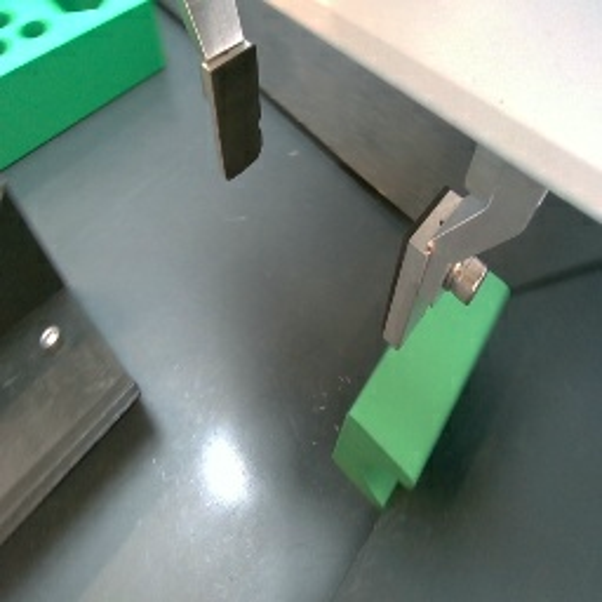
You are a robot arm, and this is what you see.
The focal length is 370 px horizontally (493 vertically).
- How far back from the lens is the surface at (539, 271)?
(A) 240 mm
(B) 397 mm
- (A)
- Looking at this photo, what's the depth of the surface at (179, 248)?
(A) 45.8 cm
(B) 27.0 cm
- (B)
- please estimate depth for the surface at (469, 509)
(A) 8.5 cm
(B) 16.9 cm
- (B)
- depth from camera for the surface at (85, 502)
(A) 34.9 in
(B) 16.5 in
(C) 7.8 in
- (C)
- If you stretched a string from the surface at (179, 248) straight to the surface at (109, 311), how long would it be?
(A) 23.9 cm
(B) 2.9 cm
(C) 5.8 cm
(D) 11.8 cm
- (C)
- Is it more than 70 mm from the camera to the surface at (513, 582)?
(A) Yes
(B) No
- (A)
